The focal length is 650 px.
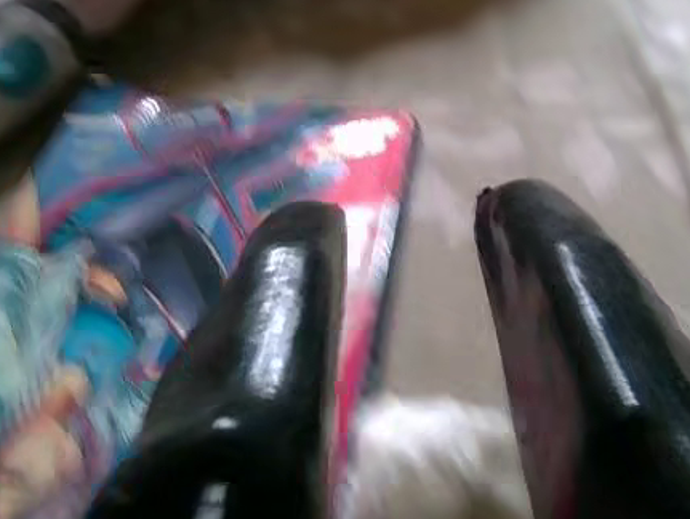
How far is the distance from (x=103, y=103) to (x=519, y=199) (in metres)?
0.25

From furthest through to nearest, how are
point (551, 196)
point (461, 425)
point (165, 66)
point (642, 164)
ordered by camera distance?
point (165, 66), point (642, 164), point (461, 425), point (551, 196)

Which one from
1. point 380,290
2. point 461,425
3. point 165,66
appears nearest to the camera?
point 461,425

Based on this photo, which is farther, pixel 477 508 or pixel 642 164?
pixel 642 164

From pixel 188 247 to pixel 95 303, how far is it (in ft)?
0.12

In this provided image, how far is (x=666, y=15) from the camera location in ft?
0.99

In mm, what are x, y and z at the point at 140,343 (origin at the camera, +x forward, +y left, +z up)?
(216, 67, -28)

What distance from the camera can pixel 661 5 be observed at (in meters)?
0.31

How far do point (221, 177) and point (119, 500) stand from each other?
0.20 metres

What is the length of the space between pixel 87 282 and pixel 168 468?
181 mm

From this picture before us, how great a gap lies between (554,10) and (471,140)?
0.353 ft

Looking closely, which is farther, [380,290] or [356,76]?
[356,76]

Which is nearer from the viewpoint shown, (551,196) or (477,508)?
(551,196)

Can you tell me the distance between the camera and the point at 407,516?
0.524 ft

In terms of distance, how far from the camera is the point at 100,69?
325mm

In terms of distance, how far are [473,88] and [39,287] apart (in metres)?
0.20

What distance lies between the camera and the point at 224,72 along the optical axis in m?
0.32

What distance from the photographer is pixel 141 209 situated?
256 millimetres

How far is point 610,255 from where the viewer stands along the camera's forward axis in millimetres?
72

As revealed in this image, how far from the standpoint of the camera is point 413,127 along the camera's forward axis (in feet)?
0.89

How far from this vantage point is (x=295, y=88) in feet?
1.03

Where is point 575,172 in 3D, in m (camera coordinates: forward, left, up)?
(0.250, -0.092, 0.035)

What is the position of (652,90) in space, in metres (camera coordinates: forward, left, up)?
(0.272, -0.136, 0.075)
